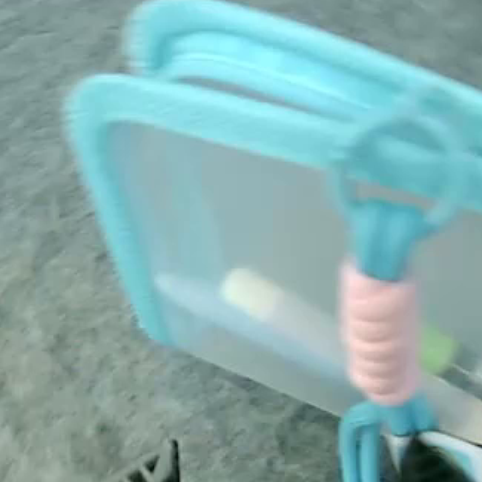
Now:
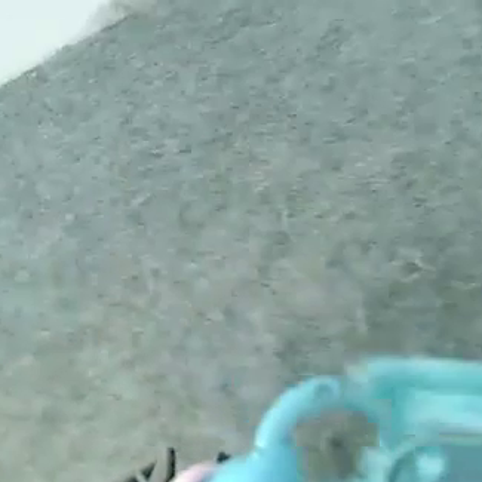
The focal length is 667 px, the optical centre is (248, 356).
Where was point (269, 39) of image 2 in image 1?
[48, 50]
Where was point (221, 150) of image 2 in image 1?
[7, 158]
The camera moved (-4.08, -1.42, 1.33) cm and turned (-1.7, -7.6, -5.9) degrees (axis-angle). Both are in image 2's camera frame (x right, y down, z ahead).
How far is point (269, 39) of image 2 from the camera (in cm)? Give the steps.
Same point in image 1: (48, 50)
Lens distortion: small
Corrected for the turn = (48, 50) rotated by (1.7, 7.6, 5.9) degrees = (172, 20)
Parallax in x = 172 − 269 = -97 px
Pixels from centre = 172 − 248 = -76 px
Depth = (focal length × move right − pixels from centre × move ahead) ÷ parallax = (667 × (-4.08) − (-76) × 1.33) ÷ (-97) = (-2721.36 − (-101.08)) ÷ (-97) = -2620.28 ÷ (-97) = 27.0 cm
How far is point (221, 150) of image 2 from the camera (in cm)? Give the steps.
Same point in image 1: (7, 158)
Lens distortion: small
Corrected for the turn = (7, 158) rotated by (1.7, 7.6, 5.9) degrees = (123, 125)
Parallax in x = 123 − 221 = -98 px
Pixels from centre = 123 − 248 = -125 px
Depth = (focal length × move right − pixels from centre × move ahead) ÷ parallax = (667 × (-4.08) − (-125) × 1.33) ÷ (-98) = (-2721.36 − (-166.25)) ÷ (-98) = -2555.11 ÷ (-98) = 26.1 cm
